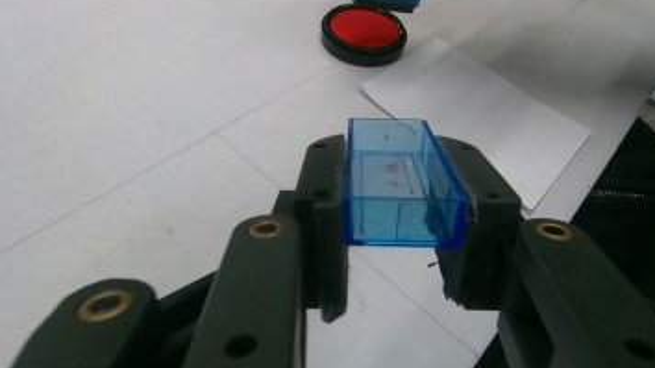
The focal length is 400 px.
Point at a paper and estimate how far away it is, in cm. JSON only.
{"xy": [437, 87], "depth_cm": 30.5}
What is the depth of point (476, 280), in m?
0.093
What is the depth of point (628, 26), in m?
0.407
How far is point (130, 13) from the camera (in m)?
0.307
